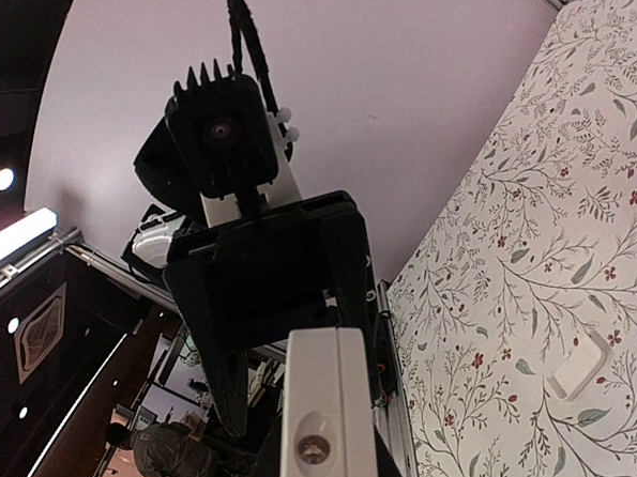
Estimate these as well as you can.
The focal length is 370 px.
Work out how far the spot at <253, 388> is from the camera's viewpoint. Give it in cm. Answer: 139.3 cm
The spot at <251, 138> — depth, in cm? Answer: 13.9 cm
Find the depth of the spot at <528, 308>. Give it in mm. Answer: 342 mm
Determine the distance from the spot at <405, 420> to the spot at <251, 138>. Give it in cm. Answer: 44.7 cm
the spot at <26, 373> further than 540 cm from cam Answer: no
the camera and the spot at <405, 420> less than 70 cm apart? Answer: yes
